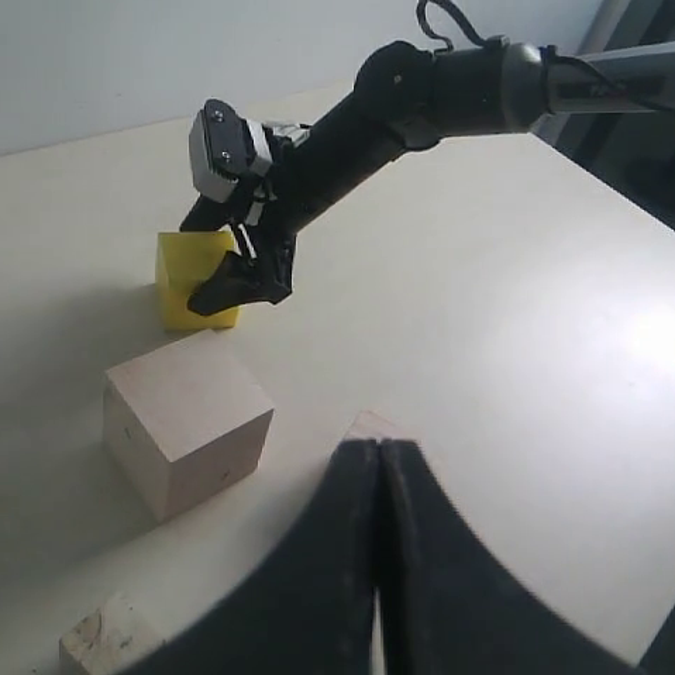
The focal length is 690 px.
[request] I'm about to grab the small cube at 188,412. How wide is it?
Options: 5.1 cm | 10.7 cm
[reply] 10.7 cm
